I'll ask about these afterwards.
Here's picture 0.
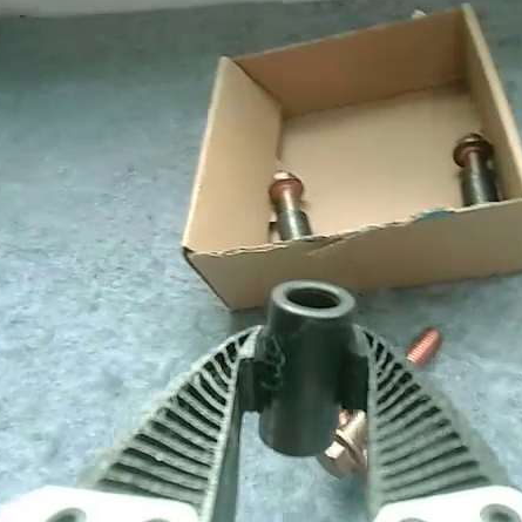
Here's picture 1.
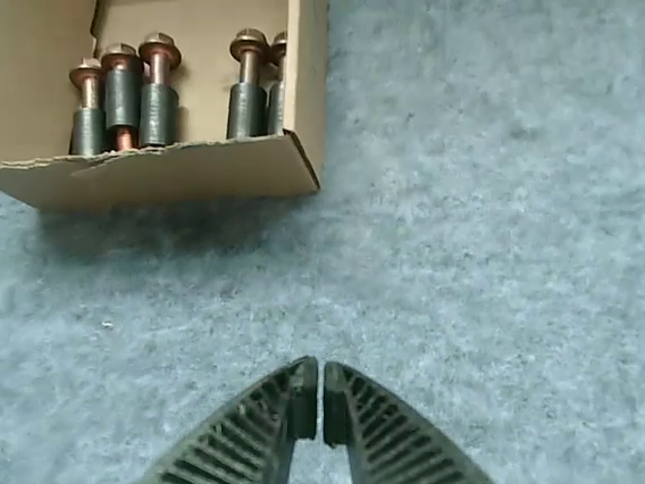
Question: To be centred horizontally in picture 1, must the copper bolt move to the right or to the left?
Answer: right

